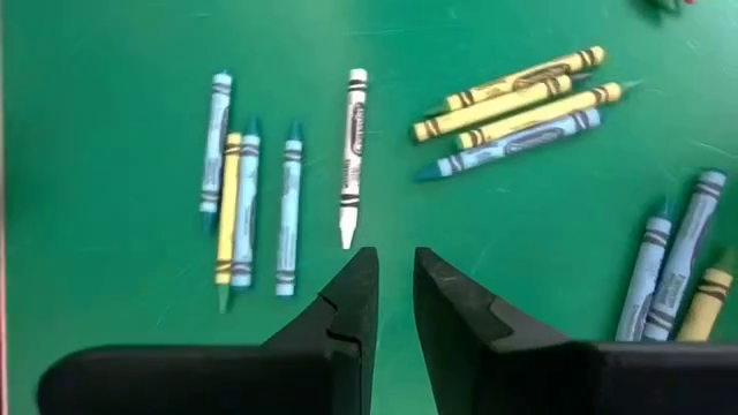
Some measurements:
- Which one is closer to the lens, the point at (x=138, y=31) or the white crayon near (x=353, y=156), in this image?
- The white crayon near (x=353, y=156).
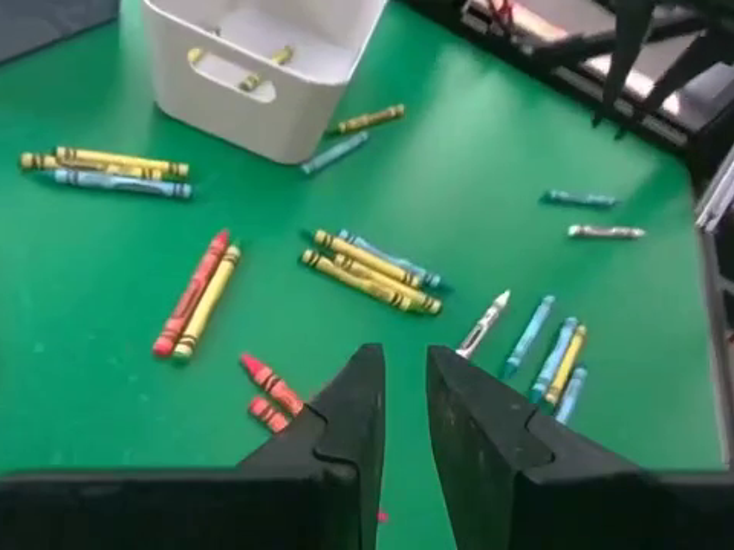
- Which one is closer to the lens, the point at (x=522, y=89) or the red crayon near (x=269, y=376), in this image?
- The red crayon near (x=269, y=376).
